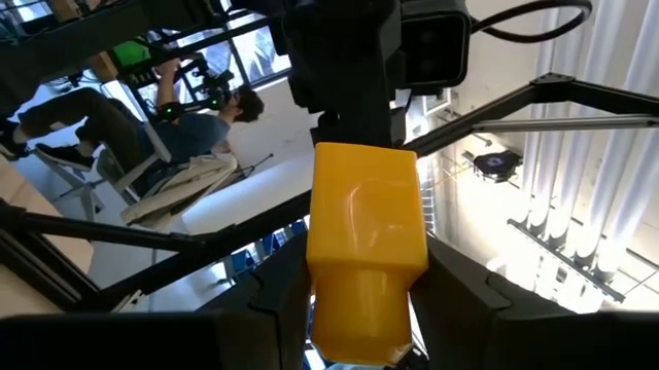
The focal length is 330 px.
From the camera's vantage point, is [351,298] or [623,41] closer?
[351,298]

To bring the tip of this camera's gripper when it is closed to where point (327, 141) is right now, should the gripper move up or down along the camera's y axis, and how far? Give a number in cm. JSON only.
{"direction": "up", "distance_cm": 4.6}

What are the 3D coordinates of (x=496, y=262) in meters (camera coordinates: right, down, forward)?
(1.436, 0.647, 2.882)

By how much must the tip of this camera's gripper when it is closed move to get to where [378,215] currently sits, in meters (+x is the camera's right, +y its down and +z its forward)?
(0.003, -0.012, -0.019)

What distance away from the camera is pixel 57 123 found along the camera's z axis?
182.5 centimetres

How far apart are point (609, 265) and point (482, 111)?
173.4 centimetres

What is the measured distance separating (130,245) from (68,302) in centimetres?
14.3

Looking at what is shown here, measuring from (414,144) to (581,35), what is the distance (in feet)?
4.287

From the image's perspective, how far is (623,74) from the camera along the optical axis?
53.23 inches

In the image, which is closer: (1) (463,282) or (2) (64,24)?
(1) (463,282)

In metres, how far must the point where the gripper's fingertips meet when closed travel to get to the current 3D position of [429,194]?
3.659

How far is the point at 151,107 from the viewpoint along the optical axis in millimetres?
1835

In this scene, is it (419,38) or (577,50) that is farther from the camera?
(577,50)

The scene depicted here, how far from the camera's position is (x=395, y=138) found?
0.211m

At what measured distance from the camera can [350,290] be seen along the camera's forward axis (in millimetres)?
82

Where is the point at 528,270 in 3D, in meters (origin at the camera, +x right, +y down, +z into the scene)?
(1.506, 0.632, 2.527)

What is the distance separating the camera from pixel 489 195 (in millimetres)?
2999

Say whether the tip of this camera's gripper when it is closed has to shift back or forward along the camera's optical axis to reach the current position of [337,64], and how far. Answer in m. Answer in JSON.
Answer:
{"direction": "forward", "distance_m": 0.054}

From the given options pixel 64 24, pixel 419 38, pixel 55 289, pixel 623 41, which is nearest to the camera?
pixel 419 38

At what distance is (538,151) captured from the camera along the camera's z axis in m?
1.938

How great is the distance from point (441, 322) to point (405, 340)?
1.0cm

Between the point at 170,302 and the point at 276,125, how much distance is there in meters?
2.708

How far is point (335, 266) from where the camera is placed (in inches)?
3.28

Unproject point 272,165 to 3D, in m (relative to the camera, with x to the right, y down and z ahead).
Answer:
(-0.880, -0.332, 4.970)

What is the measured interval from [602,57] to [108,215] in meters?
2.962

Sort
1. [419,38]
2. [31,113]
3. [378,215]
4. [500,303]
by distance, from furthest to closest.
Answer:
[31,113]
[419,38]
[378,215]
[500,303]

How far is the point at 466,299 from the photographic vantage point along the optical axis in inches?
2.59
